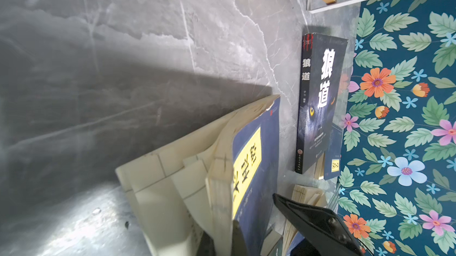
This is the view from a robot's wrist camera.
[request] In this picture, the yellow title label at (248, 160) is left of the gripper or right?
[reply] right
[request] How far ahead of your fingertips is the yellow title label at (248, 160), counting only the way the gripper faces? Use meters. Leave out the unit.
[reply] 0.042
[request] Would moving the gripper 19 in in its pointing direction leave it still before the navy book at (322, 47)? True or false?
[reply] false
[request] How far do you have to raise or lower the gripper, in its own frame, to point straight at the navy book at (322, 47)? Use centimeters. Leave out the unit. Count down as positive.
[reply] -6.5
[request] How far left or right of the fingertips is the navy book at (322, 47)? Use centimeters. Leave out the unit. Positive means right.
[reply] 15.8
